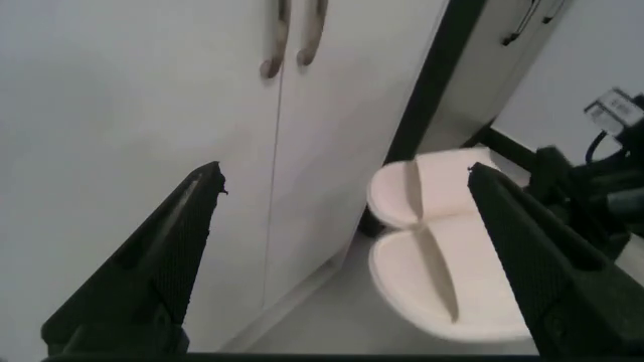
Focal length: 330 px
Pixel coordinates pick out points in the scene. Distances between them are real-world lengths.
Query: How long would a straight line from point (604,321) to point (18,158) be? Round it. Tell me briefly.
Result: roughly 0.21 metres
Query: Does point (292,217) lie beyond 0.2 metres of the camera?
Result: Yes.
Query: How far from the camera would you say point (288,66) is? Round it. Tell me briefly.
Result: Maybe 0.26 metres.
